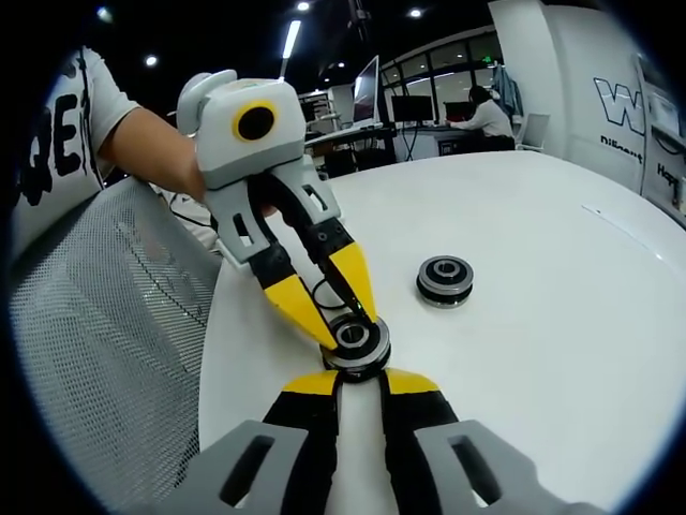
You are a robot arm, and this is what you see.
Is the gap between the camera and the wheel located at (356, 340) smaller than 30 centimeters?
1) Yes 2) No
1

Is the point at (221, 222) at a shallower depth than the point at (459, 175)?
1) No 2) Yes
2

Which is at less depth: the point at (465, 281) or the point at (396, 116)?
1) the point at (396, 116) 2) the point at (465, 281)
2

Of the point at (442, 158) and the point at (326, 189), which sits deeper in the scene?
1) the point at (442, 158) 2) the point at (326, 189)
1

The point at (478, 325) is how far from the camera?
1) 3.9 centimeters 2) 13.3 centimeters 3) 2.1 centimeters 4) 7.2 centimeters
2

